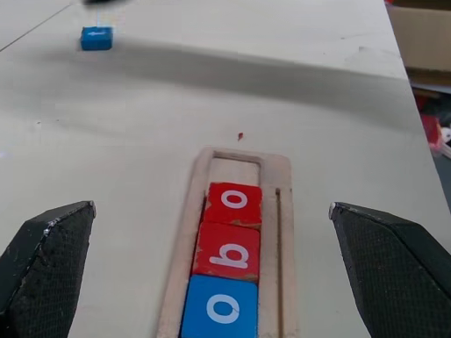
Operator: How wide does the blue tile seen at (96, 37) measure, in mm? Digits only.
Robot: 32
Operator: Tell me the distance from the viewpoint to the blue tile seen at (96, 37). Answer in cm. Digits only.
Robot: 34.2
